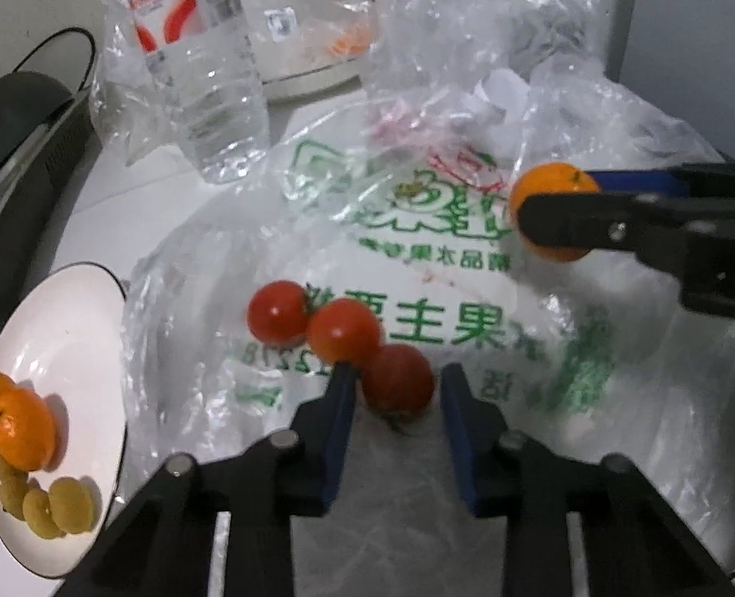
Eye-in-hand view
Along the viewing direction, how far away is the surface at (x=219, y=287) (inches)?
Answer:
about 5.6 inches
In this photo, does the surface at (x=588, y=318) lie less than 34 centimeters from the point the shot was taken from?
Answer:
yes
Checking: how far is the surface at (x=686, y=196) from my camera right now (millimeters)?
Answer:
about 95 millimeters
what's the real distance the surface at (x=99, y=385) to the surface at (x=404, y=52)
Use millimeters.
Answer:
about 247 millimeters
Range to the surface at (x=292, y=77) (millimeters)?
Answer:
about 248 millimeters
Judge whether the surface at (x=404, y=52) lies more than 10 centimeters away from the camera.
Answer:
yes
